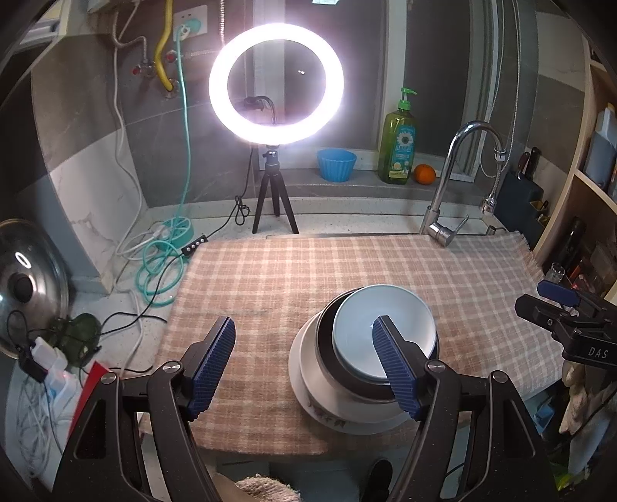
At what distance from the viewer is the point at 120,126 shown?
412 mm

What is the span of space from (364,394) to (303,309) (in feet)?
0.677

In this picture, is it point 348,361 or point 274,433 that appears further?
point 274,433

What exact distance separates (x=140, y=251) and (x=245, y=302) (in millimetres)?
378

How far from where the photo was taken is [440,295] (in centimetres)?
40.0

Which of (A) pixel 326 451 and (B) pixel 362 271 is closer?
(A) pixel 326 451

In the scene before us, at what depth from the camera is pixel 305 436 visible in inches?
9.33

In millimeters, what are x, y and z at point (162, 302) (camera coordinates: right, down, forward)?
(-285, 94, 410)

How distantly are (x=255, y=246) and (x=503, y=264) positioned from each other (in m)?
0.632

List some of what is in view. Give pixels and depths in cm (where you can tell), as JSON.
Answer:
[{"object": "lit ring lamp", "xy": [276, 83]}, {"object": "tap", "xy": [444, 181], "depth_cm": 44.5}, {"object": "bench", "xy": [347, 216], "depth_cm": 64.9}, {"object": "green soap bottle", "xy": [398, 143], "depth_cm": 54.2}, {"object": "orange", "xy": [424, 174], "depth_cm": 61.8}, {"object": "blue cup", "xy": [336, 164], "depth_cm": 57.7}]

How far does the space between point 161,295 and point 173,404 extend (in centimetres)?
45.8

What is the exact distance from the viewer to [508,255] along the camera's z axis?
48.7 cm

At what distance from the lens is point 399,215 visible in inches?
26.23

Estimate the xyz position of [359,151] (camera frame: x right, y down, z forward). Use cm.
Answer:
(17.1, -32.2, 66.8)

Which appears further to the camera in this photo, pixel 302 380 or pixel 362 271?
pixel 362 271

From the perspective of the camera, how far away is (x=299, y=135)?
1.434 ft

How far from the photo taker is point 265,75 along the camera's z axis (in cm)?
49.4

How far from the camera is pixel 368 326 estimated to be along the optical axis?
236mm
